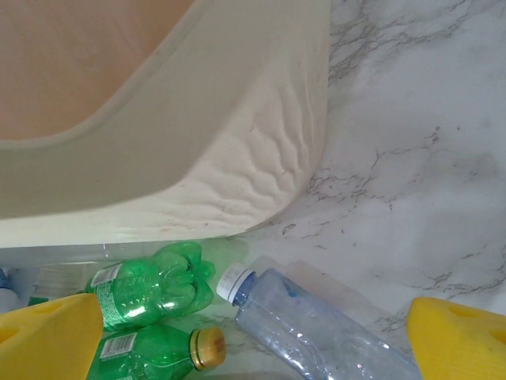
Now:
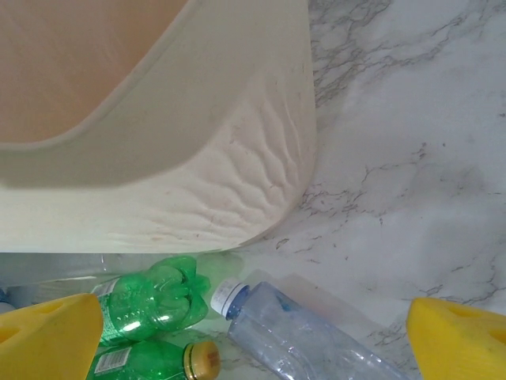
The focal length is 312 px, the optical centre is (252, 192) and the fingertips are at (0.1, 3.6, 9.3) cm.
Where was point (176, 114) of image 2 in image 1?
[198, 100]
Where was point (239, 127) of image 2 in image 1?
[261, 112]
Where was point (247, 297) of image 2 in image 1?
[254, 284]
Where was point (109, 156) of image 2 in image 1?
[123, 150]
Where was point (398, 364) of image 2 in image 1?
[405, 350]
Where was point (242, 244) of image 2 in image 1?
[248, 229]
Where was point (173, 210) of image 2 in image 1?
[186, 202]
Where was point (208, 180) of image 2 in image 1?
[224, 170]
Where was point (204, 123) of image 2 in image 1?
[226, 109]
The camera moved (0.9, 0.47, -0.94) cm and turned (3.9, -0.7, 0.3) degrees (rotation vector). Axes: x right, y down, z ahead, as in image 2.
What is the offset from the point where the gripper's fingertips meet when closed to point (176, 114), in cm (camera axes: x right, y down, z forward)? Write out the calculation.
Same point in image 1: (198, 100)
Lens distortion: small
With the camera's turn undone = (198, 100) rotated by (-3.9, 0.7, -0.3) degrees = (202, 123)
Shift in x = 202 - 176 = 26 px
Pixels from centre = 202 - 252 = -50 px
Depth = (focal length × move right - pixels from centre × move ahead) / shift = (312 × 0.9 - (-50) × (-0.94)) / 26 = (280.8 - 47) / 26 = 233.8 / 26 = 9.0 cm
Right of the camera = (x - centre x) × depth / focal length = (176 - 252) × 9.0 / 312 = -2.2 cm
Down from the camera = (y - centre y) × depth / focal length = (114 - 192) × 9.0 / 312 = -2.2 cm
From the fingertips = (right, down, depth) - fingertips = (-2.2, -2.2, 9.0) - (0.1, 3.6, 9.3) = (-2.3, -5.8, -0.3) cm
Between the fingers? no
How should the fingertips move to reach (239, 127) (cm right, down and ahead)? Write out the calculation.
Same point in image 1: (261, 112)
Lens distortion: small
With the camera's turn undone = (261, 112) rotated by (-3.9, 0.7, -0.3) degrees = (264, 134)
Shift in x = 264 - 239 = 25 px
Pixels from centre = 264 - 252 = 12 px
Depth = (focal length × move right - pixels from centre × move ahead) / shift = (312 × 0.9 - 12 × (-0.94)) / 25 = (280.8 - (-11.28)) / 25 = 292.08 / 25 = 11.7 cm
Right of the camera = (x - centre x) × depth / focal length = (239 - 252) × 11.7 / 312 = -0.5 cm
Down from the camera = (y - centre y) × depth / focal length = (127 - 192) × 11.7 / 312 = -2.4 cm
From the fingertips = (right, down, depth) - fingertips = (-0.5, -2.4, 11.7) - (0.1, 3.6, 9.3) = (-0.6, -6.0, 2.4) cm
Between the fingers? no
